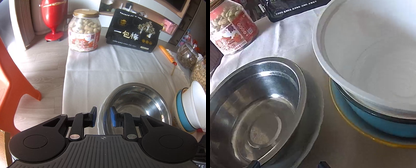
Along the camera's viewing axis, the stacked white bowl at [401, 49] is 21.1 cm out.
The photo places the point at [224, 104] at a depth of 27.3 cm.
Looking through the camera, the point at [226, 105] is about 27.4 cm away.
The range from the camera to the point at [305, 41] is 37.8 cm.
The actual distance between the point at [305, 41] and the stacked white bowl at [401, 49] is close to 20.9 cm.
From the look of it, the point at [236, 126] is 26.3 cm from the camera.
